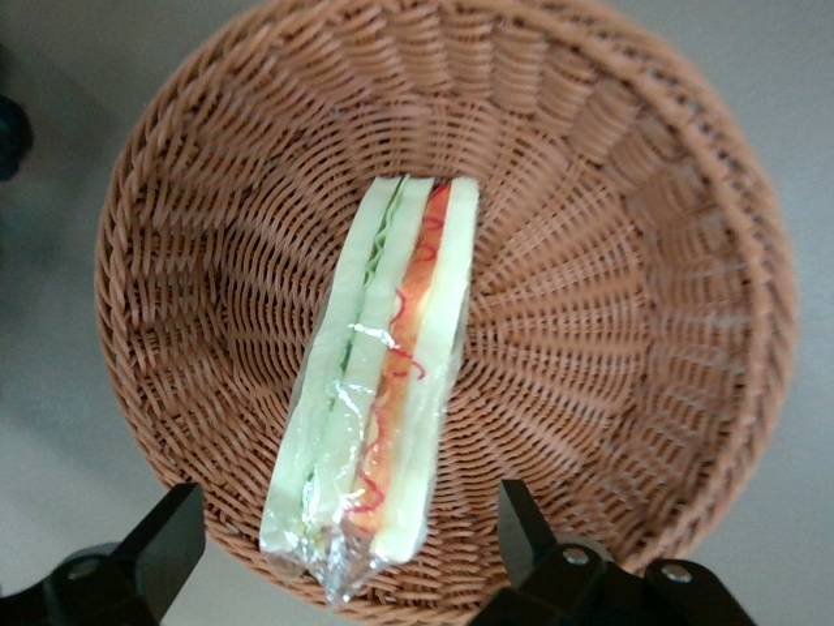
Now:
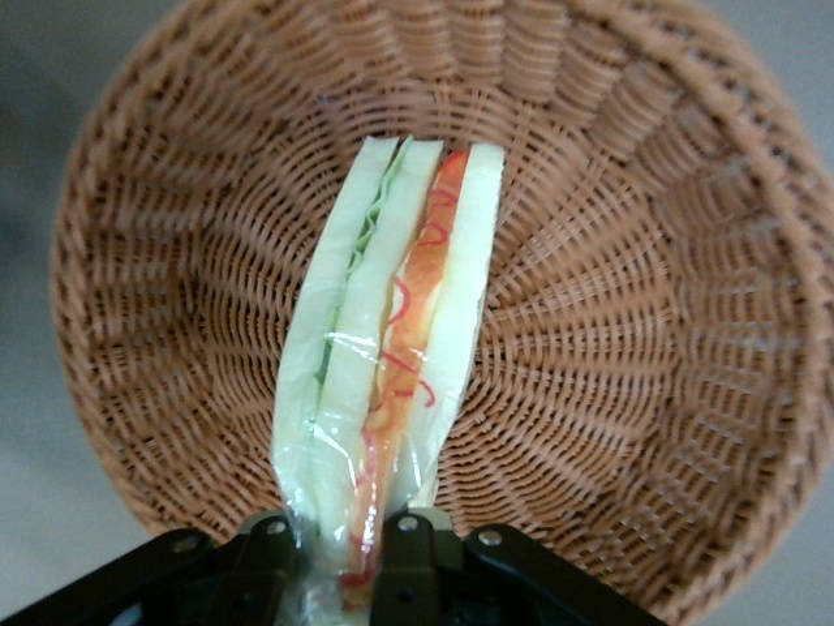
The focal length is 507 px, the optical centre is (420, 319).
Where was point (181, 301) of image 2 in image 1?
[206, 292]
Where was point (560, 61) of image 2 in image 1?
[541, 79]
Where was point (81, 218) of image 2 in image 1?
[124, 216]
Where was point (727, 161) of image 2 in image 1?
[682, 163]
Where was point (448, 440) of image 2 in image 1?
[447, 415]
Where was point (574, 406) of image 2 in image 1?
[559, 382]
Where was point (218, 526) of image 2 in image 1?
[239, 496]
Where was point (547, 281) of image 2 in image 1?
[533, 269]
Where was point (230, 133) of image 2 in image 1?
[252, 142]
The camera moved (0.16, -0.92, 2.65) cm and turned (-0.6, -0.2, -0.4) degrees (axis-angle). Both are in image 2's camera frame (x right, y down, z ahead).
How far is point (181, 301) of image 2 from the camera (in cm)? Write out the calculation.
In image 1: (206, 292)
Lens distortion: small
Corrected for the turn = (206, 292) rotated by (0.6, 0.2, 0.4) degrees = (208, 285)
Disparity in x = 208 - 181 = 27 px
Pixels from centre = 208 - 420 = -212 px
Depth = (focal length × move right - pixels from centre × move ahead) / disparity = (507 × 0.16 - (-212) × 2.65) / 27 = (81.12 - (-561.8)) / 27 = 642.92 / 27 = 23.8 cm
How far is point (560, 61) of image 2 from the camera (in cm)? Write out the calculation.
In image 1: (541, 79)
Lens distortion: small
Corrected for the turn = (541, 79) rotated by (0.6, 0.2, 0.4) degrees = (545, 73)
Disparity in x = 545 - 560 = -15 px
Pixels from centre = 545 - 420 = 125 px
Depth = (focal length × move right - pixels from centre × move ahead) / disparity = (507 × 0.16 - 125 × 2.65) / (-15) = (81.12 - 331.25) / (-15) = -250.13 / (-15) = 16.7 cm
